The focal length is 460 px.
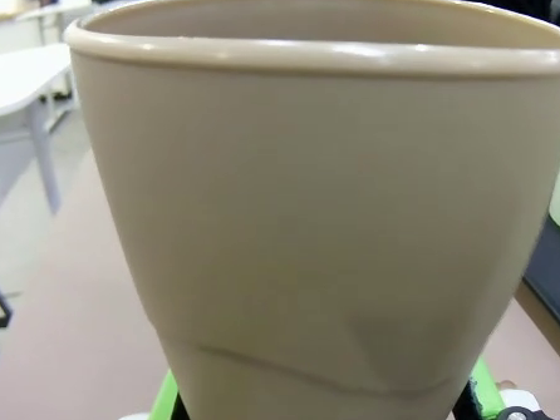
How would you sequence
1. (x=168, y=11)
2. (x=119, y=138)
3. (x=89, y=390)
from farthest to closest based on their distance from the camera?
(x=89, y=390), (x=168, y=11), (x=119, y=138)

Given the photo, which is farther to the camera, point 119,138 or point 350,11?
point 350,11

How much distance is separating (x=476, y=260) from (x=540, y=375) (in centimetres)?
17.4

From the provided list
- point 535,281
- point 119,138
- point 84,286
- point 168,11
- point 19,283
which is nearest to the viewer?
point 119,138

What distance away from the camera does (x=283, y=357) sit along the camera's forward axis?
6.7 centimetres

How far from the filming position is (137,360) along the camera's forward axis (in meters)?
0.203

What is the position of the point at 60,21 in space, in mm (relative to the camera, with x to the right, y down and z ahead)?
(-1555, -1316, 2790)

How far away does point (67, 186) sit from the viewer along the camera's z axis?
2.259 m

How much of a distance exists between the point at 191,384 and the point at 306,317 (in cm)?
3.6

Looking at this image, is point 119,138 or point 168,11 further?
point 168,11

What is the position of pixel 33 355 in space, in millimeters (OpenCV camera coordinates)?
(-125, 74, 201)

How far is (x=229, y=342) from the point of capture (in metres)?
0.068

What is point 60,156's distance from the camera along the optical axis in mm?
2601

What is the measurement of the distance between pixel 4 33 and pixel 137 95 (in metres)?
3.827

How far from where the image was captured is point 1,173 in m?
2.421

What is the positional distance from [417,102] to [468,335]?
0.146ft

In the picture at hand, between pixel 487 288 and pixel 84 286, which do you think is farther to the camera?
pixel 84 286

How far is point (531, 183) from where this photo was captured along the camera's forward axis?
5.6 cm

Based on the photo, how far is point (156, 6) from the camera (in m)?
0.087

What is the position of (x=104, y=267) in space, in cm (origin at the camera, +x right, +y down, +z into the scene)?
(-10.7, 3.5, 26.4)

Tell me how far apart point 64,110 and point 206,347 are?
12.141ft

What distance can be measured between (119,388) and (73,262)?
10.9cm

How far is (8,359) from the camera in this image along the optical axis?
197mm
